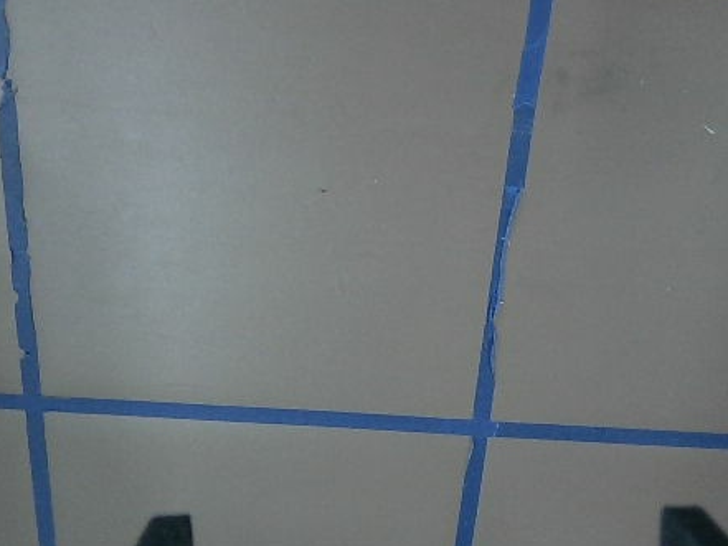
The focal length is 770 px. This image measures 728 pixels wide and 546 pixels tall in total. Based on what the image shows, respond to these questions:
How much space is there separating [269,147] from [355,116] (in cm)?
4.4

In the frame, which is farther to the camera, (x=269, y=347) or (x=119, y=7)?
(x=269, y=347)

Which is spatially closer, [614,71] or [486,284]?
[614,71]

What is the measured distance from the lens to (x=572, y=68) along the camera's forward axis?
35.1cm

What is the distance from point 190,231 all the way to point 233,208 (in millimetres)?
25

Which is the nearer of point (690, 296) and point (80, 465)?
point (690, 296)

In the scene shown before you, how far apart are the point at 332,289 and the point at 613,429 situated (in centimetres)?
17.3

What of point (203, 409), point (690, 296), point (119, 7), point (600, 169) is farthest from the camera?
point (203, 409)

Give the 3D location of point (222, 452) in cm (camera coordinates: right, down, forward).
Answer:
(-7.9, 10.0, 43.0)

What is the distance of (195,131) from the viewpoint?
36.2 centimetres

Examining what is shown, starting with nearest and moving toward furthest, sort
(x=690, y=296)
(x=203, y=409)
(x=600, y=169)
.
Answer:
(x=600, y=169)
(x=690, y=296)
(x=203, y=409)

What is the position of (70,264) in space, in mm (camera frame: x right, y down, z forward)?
(-149, -4, 389)

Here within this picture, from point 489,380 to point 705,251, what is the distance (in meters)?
0.13

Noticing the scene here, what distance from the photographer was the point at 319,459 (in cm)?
43.1

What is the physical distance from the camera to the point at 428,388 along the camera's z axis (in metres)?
0.41

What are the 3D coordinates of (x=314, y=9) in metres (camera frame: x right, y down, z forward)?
(-0.022, -0.119, 0.342)

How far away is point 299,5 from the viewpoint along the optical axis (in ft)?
1.12

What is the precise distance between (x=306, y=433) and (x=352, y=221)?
0.410ft

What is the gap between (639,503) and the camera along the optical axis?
0.44 metres

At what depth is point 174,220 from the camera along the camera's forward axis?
37.9 cm

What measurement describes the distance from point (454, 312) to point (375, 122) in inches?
4.21

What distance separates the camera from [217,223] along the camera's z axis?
1.246ft

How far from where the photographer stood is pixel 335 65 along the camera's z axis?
35.1 centimetres
